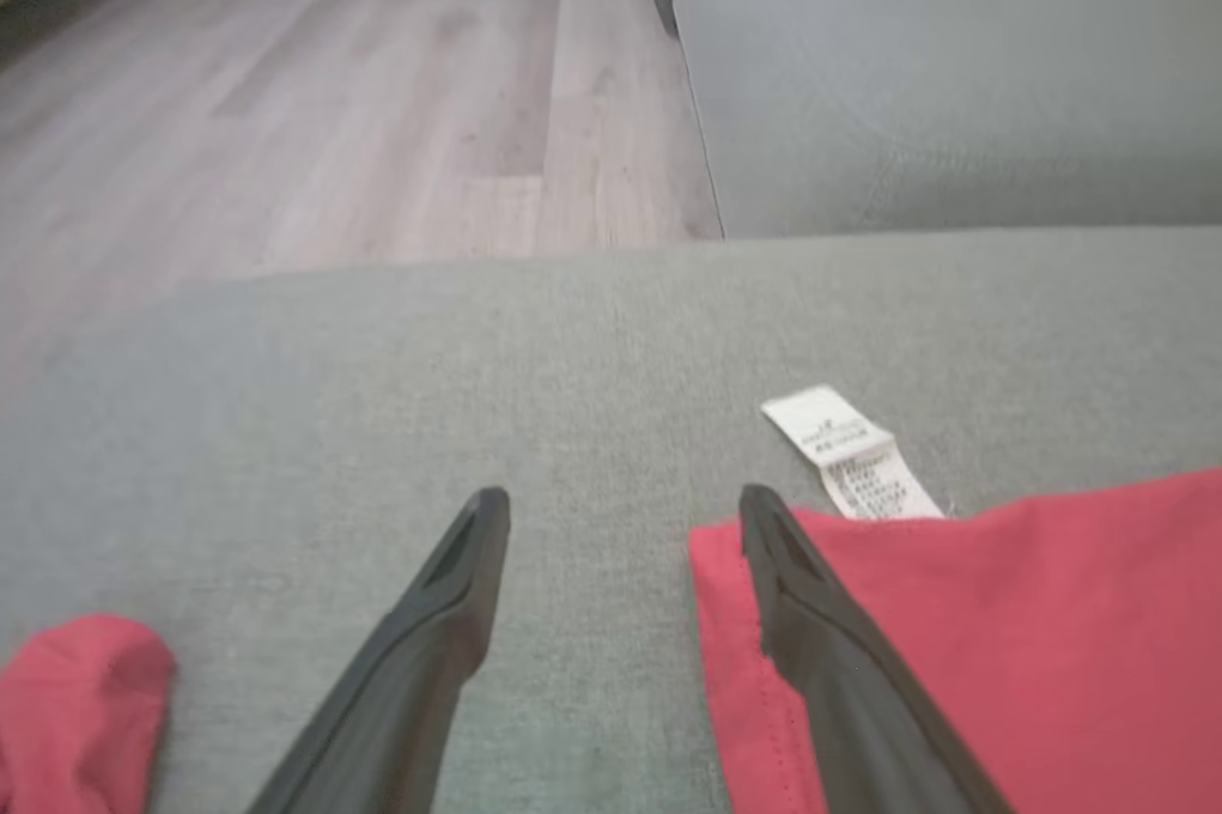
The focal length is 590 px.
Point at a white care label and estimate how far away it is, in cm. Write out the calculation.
Position in the image: (846, 444)
Edges: (804, 391), (901, 518)
Size in pixels = √((901 − 804)² + (518 − 391)²) = 160 px
Actual size ≈ 5.4 cm
Distance from the camera = focal length × actual size / size in pixels = 590 × 5.4 / 160 = 19.9 cm
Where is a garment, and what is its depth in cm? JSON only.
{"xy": [1134, 626], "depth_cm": 14.8}
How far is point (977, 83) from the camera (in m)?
0.414
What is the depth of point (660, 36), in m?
1.362
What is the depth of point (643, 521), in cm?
17.7
